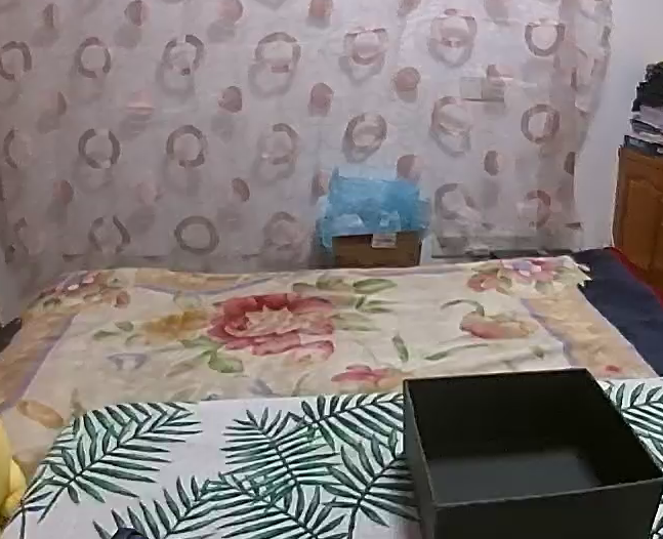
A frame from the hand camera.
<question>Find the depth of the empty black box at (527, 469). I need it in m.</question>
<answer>around 0.39 m</answer>
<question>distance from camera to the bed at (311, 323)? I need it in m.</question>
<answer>around 1.32 m</answer>
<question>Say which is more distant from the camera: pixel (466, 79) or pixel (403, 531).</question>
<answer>pixel (466, 79)</answer>
